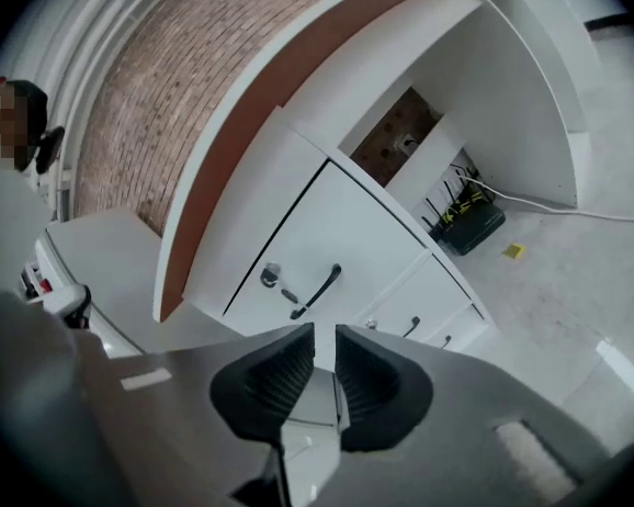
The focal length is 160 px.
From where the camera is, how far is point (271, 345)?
82 mm

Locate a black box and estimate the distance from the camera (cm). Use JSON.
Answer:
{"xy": [471, 229], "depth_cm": 56.3}

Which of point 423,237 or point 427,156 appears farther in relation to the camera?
point 427,156

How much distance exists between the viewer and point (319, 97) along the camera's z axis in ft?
0.433

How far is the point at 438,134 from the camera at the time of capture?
47.9 centimetres

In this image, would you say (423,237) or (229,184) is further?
(423,237)

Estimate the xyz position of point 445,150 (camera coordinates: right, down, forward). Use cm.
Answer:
(53.7, -42.4, 50.6)

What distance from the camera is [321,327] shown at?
0.270 metres

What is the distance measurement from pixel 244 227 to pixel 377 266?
0.181 meters

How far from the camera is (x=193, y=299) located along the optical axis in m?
0.248

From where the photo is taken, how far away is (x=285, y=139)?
0.152 meters

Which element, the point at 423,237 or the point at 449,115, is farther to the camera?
the point at 449,115

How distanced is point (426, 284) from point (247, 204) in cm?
28.0

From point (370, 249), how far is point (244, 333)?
0.266m

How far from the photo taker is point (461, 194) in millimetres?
643

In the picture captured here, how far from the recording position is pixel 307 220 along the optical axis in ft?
0.634

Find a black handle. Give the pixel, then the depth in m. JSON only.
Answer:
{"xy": [318, 291], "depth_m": 0.225}

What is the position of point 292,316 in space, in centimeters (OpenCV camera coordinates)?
(-4.0, 10.2, 25.9)

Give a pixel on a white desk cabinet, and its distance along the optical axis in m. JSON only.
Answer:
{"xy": [335, 233], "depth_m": 0.199}

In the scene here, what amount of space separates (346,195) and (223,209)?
148 millimetres
